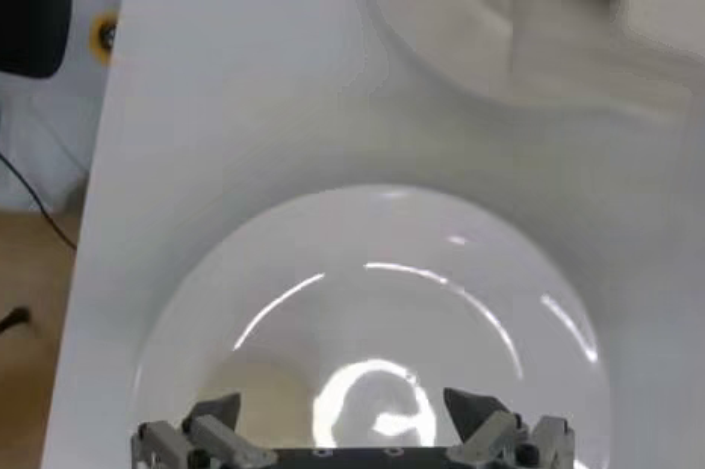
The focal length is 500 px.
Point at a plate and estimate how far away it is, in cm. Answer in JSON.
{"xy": [377, 297], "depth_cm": 32.9}
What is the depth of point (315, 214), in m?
0.307
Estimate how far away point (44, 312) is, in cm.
101.7
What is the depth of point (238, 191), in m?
0.326
